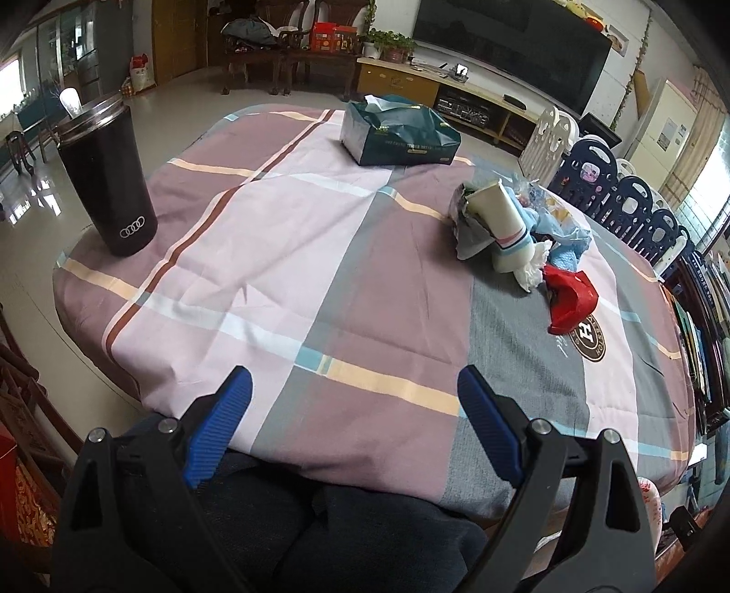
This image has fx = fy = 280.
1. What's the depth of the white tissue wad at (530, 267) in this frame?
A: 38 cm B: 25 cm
B
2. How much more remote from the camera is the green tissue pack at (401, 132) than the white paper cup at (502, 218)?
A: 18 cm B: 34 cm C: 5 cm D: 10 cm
D
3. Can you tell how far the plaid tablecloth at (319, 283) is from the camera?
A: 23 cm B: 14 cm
A
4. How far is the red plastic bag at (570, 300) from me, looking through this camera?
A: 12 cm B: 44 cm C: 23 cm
C
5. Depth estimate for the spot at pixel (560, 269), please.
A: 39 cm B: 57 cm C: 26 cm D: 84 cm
C
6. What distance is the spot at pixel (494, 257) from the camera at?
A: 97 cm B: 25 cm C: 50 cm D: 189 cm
B
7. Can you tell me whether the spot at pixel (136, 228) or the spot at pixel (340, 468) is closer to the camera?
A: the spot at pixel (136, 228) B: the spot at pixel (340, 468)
B
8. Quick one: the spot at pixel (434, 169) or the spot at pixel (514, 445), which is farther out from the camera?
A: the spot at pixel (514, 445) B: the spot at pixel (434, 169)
B
